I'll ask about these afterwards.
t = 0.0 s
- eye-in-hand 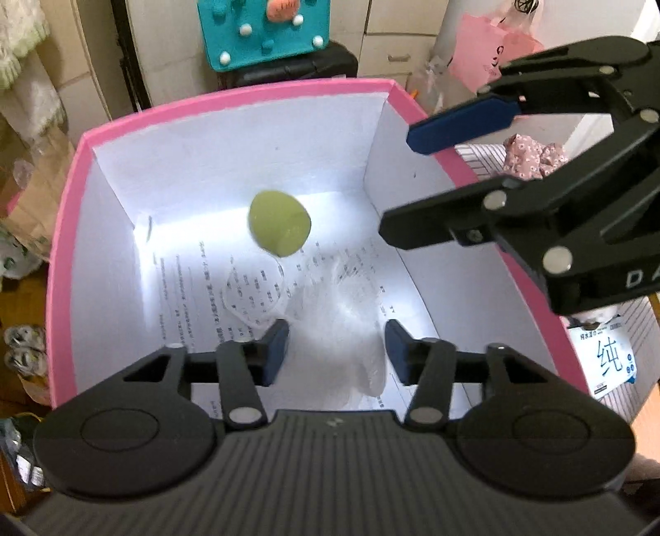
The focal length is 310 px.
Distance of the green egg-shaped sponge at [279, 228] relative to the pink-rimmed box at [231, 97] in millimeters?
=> 92 millimetres
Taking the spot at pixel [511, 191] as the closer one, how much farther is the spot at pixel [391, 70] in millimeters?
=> 947 millimetres
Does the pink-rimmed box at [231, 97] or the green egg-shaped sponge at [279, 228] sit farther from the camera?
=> the green egg-shaped sponge
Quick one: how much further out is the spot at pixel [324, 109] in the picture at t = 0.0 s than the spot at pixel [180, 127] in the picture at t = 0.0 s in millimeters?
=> 28 millimetres
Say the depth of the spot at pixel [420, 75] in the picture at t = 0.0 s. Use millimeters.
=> 1026 millimetres
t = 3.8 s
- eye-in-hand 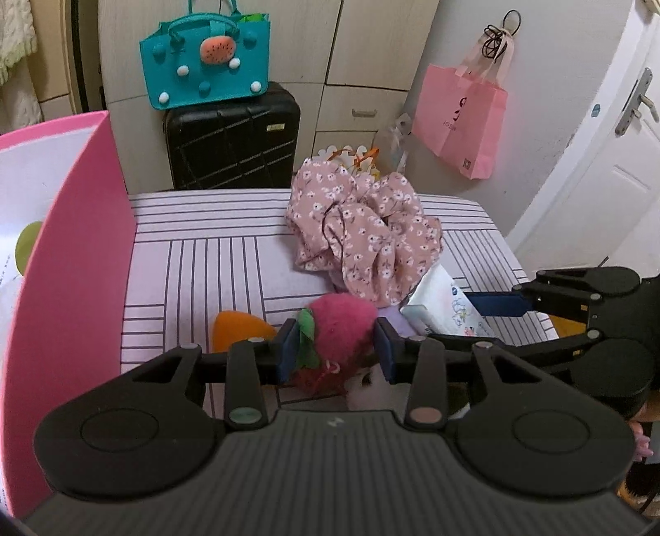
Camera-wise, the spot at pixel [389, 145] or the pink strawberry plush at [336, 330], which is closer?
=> the pink strawberry plush at [336, 330]
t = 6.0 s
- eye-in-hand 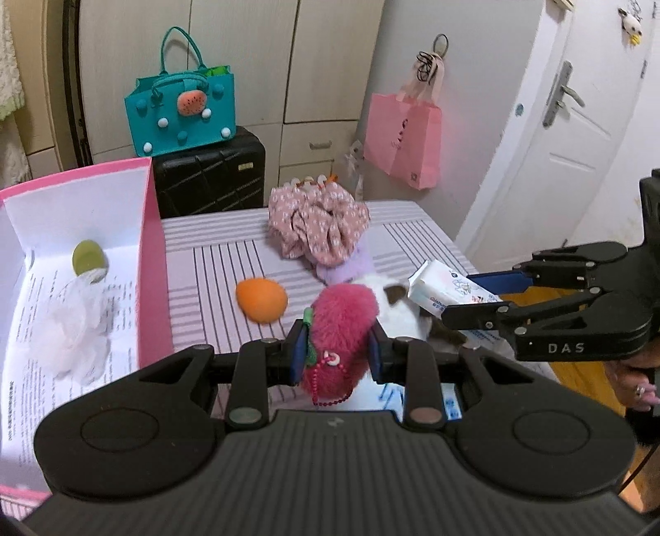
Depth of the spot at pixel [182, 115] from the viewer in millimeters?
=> 664 millimetres
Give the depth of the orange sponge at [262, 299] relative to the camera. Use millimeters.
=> 258 millimetres
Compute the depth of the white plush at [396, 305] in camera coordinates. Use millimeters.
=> 231 millimetres
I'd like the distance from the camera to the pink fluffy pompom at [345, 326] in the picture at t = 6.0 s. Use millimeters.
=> 136 millimetres
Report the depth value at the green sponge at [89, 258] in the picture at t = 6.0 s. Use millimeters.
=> 243 millimetres
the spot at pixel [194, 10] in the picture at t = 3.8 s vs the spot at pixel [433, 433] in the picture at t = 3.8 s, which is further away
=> the spot at pixel [194, 10] in the picture at t = 3.8 s
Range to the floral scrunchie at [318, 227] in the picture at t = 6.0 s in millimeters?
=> 298 millimetres
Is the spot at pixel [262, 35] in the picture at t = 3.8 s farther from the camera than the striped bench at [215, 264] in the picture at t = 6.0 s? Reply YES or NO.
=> YES
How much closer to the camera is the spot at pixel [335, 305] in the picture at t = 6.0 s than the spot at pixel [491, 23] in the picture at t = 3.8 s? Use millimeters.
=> 464 millimetres
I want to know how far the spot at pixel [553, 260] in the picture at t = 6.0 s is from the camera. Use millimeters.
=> 204 millimetres
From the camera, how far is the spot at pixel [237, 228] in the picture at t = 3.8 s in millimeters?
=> 249 millimetres
